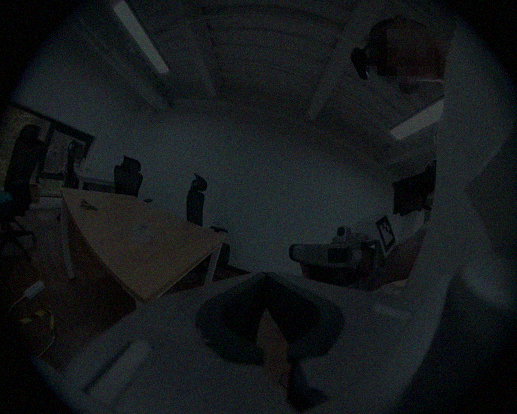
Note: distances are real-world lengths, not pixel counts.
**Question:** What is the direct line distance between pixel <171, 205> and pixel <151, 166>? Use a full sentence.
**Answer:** The segment joining pixel <171, 205> and pixel <151, 166> has a length of 3 ft.

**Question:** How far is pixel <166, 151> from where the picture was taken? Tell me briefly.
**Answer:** Pixel <166, 151> sits 6 ft from the camera.

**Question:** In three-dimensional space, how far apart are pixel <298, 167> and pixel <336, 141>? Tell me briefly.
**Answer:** The estimated distance from pixel <336, 141> to pixel <298, 167> is 3 ft.

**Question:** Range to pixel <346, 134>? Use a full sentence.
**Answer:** The estimated depth of pixel <346, 134> from the camera is 5 ft.

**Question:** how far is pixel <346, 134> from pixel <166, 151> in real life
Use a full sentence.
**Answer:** Taking depth into account, pixel <166, 151> and pixel <346, 134> are 10 ft apart.

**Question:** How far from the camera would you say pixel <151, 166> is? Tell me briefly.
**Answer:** The camera sees pixel <151, 166> at a depth of 6 ft.

